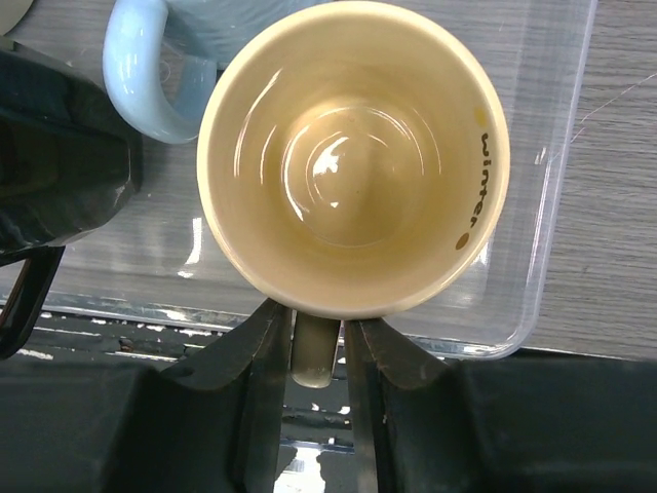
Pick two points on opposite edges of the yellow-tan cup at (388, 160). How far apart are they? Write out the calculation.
Actual size ~ 8.0 cm
Endpoints: (197, 160), (509, 160)
Size in the image = 509 - 197 = 312 px
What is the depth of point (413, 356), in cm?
8.4
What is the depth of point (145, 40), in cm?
12.0
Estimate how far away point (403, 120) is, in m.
0.130
